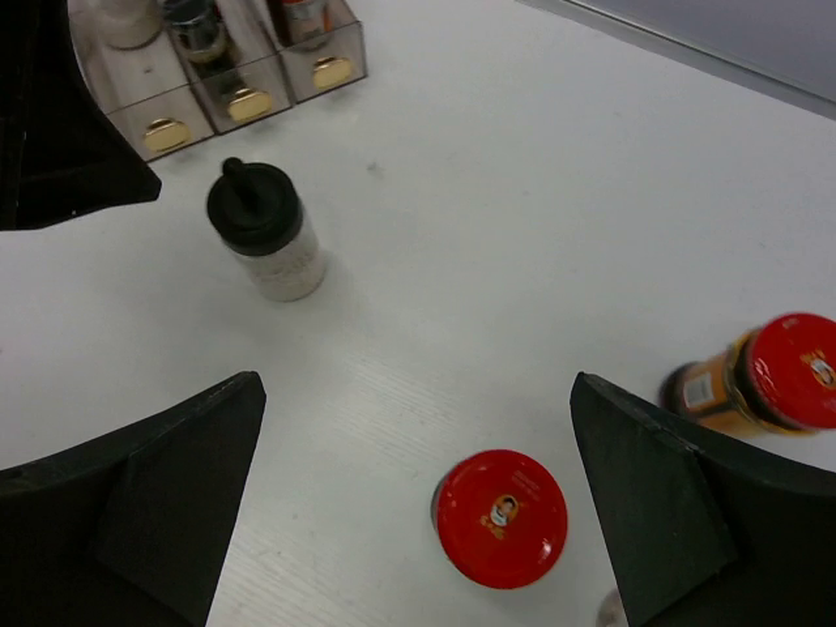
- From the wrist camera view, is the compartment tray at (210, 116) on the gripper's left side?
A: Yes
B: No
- A: Yes
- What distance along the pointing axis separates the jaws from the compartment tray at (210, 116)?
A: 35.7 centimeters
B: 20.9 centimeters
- A: 35.7 centimeters
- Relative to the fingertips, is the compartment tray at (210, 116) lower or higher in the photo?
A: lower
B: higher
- B: higher
